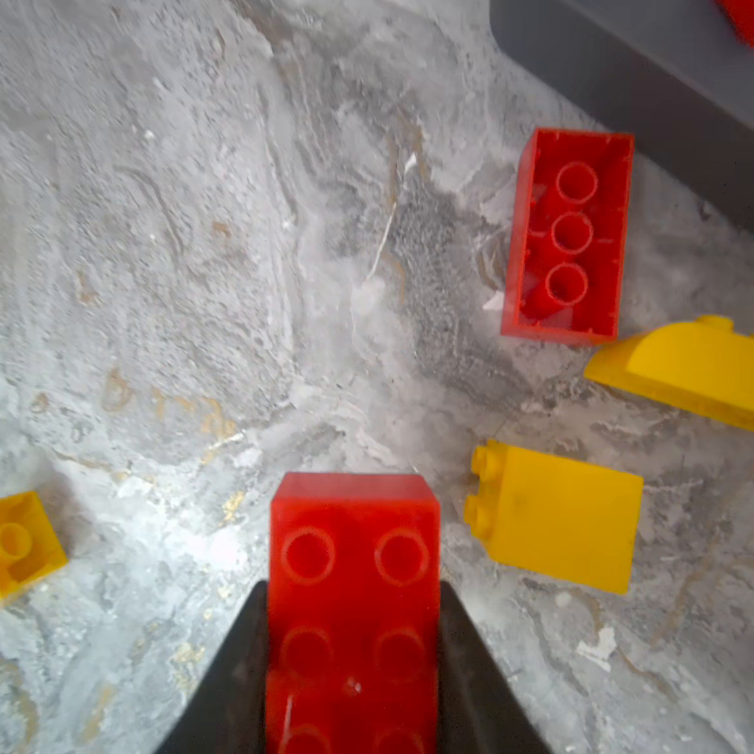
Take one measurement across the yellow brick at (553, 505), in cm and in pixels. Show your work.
Actual span: about 3.2 cm
Endpoints: (538, 572), (565, 458)
Span in pixels = sqrt((565 - 538)^2 + (572 - 458)^2) = 117 px
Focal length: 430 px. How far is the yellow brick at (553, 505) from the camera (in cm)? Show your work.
Distance from the camera = focal length * actual span / span in pixels = 430 * 3.2 / 117 = 11.8 cm
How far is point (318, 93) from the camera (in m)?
0.178
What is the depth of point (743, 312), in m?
0.155
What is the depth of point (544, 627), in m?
0.153
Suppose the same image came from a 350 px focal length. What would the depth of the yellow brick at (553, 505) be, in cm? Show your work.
Distance from the camera = focal length * actual span / span in pixels = 350 * 3.2 / 117 = 9.6 cm
